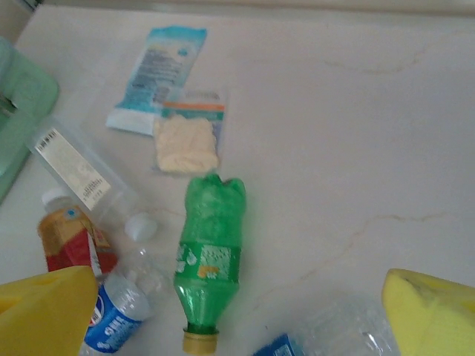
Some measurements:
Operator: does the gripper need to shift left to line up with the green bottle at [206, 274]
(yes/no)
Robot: Yes
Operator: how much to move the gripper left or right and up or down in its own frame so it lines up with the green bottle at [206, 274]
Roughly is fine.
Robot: Left: 3 cm and down: 11 cm
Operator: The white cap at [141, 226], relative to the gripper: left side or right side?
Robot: Left
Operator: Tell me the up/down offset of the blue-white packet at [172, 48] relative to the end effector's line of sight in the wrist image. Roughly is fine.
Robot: Up: 5 cm
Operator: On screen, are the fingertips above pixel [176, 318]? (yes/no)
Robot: Yes
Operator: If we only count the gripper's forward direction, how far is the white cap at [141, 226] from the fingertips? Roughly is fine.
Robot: 17 cm
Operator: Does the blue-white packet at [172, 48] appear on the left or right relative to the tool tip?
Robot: Left
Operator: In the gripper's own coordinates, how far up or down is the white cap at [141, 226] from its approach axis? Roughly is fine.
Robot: Down: 10 cm
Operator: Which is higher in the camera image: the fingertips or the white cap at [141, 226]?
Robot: The white cap at [141, 226]
